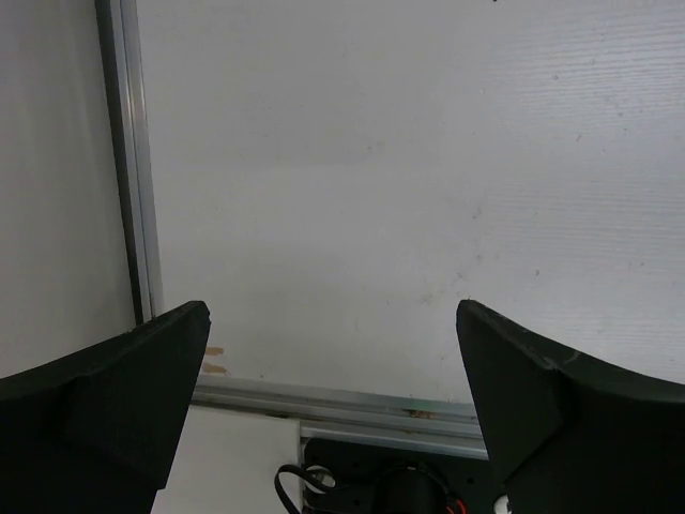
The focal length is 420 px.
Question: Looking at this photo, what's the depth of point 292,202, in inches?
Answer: around 13.7 inches

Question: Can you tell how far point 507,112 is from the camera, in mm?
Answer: around 299 millimeters

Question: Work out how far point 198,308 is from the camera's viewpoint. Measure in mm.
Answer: around 139 millimeters

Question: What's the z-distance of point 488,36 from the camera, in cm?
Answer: around 29.2 centimeters

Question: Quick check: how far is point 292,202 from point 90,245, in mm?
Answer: around 222 millimeters

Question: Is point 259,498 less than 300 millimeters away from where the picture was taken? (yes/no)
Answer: no

